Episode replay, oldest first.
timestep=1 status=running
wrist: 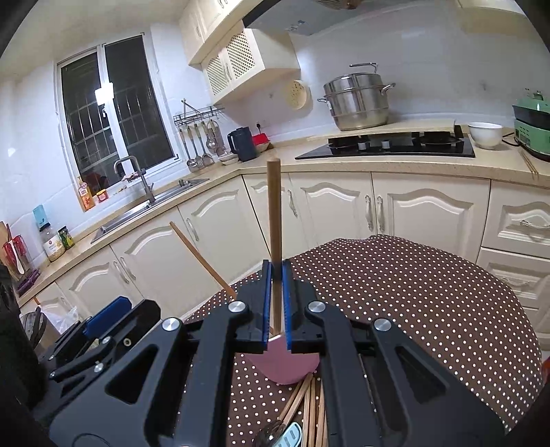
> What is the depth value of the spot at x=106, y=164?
124.5 cm
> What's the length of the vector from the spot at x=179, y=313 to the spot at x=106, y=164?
124.9 cm
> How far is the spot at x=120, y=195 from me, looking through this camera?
127.9 cm
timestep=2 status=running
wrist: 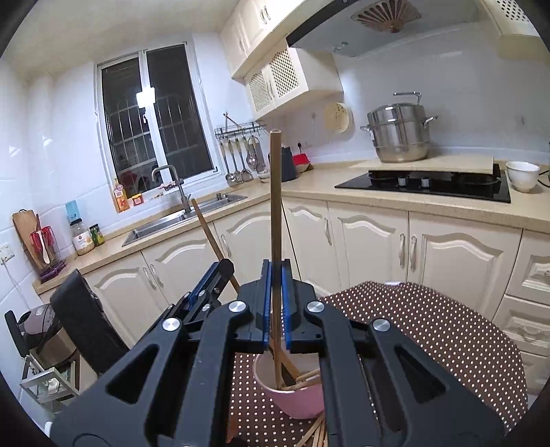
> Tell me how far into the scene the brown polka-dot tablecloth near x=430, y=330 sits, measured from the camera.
24.1 cm
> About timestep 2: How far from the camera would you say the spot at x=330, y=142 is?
154.6 cm
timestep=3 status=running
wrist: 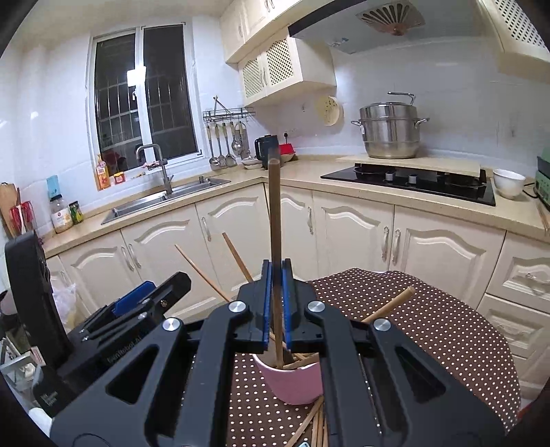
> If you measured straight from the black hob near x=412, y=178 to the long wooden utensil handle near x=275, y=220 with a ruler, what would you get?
72.7 cm
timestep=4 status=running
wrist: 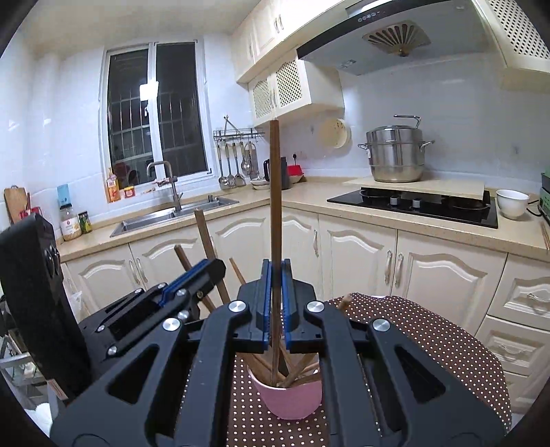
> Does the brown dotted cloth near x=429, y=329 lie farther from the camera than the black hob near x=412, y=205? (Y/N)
N
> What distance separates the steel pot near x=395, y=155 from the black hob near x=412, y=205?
23.8 cm
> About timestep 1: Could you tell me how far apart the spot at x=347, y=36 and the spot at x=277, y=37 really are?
46.8 cm
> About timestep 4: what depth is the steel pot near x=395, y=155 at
78.3 cm
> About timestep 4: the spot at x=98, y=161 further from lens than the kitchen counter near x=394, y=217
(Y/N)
Y
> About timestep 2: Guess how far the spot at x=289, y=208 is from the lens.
125.2 cm
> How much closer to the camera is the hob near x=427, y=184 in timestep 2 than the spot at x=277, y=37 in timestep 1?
45.3 cm
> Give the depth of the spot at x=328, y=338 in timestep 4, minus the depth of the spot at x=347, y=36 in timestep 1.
-79.8 cm
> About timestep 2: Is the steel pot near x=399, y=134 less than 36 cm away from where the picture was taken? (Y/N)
N
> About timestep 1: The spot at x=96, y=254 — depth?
76.1 cm
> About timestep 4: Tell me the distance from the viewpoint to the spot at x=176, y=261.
103.2 cm
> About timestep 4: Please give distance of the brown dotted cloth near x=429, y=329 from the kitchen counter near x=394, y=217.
45.0 cm
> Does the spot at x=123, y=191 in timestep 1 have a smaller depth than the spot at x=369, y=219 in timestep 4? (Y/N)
N
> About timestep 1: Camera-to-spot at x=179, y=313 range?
108.7 cm
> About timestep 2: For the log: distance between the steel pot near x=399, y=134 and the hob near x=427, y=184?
25.8 cm
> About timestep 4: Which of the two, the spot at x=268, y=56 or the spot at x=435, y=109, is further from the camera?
the spot at x=268, y=56
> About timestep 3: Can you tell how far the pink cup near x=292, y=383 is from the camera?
15.8 cm
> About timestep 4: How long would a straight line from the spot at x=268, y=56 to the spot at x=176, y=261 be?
146.1 cm
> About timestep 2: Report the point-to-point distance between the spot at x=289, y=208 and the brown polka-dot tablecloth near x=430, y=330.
104.9 cm
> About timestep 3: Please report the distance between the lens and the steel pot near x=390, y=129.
75.3 cm
